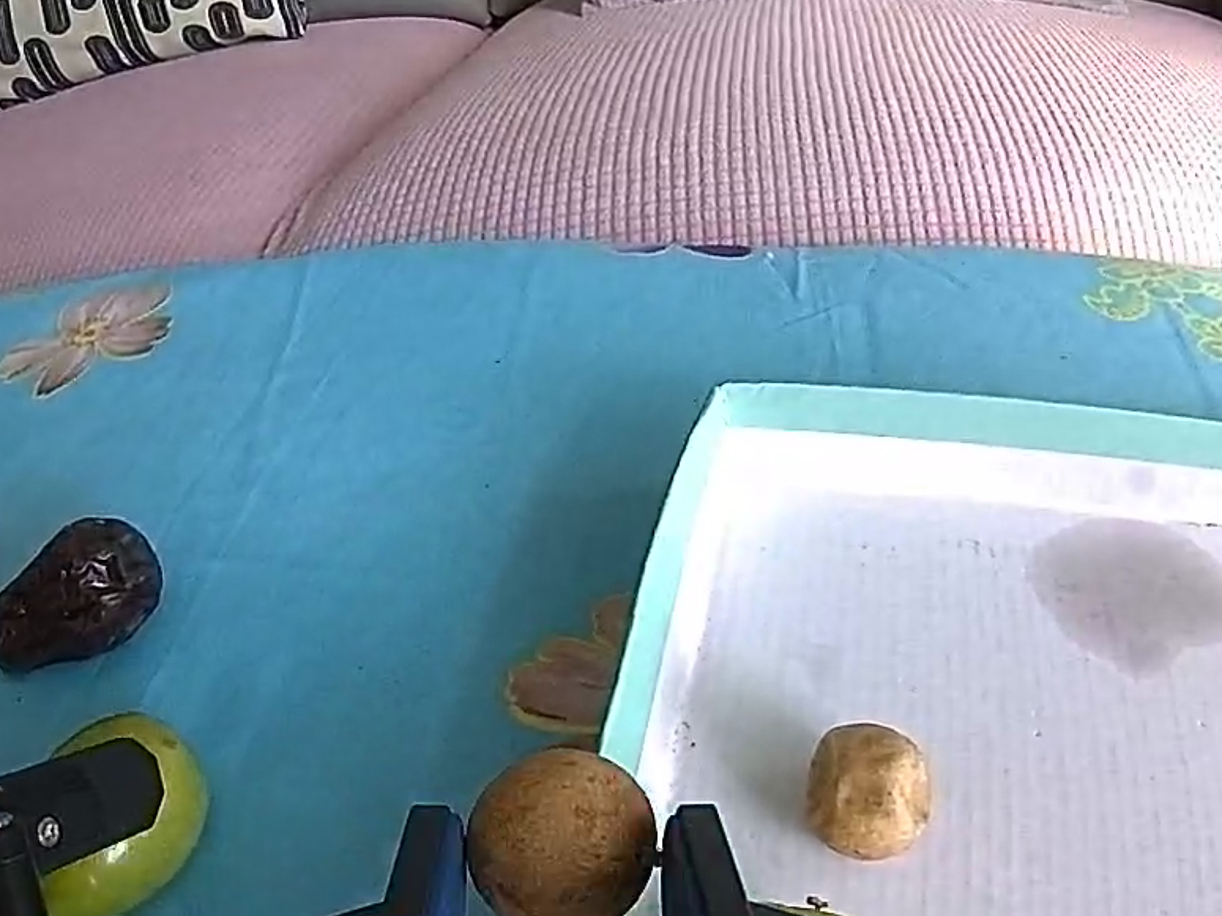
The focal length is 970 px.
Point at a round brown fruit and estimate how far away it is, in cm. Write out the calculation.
Location: (560, 828)
Endpoints: (476, 801), (644, 885)
Span in the image = √((644 − 476)² + (885 − 801)²) = 188 px
Actual span ≈ 2.3 cm
Distance from the camera = focal length × actual span ÷ span in the image = 970 × 2.3 ÷ 188 = 11.9 cm
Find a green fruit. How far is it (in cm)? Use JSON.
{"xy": [104, 885], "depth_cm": 17.8}
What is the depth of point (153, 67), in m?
0.716
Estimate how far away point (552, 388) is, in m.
0.292
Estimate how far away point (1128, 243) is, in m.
0.341
